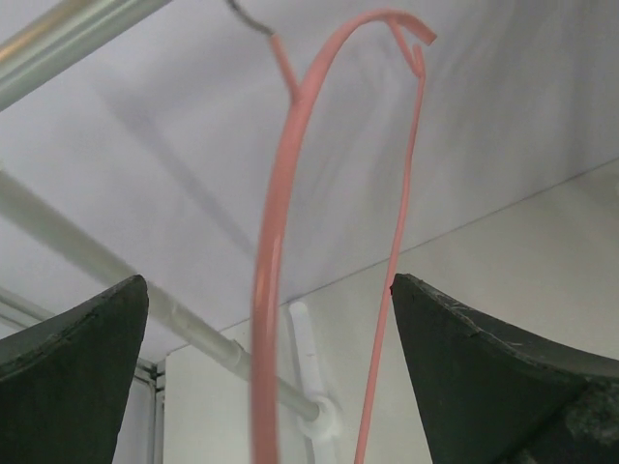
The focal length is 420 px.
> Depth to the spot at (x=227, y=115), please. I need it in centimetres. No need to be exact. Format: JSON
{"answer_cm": 44}
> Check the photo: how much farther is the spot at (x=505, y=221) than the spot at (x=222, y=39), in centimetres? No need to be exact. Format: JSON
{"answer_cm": 26}
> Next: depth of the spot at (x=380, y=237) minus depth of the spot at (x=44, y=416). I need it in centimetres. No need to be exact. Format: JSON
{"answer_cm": 56}
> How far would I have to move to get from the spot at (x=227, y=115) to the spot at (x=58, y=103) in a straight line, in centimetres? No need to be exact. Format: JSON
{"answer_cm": 17}
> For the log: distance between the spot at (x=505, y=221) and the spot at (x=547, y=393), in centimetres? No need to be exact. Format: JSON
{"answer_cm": 62}
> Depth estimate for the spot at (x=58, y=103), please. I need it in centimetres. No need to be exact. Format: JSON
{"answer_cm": 39}
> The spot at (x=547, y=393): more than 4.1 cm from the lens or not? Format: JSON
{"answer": true}
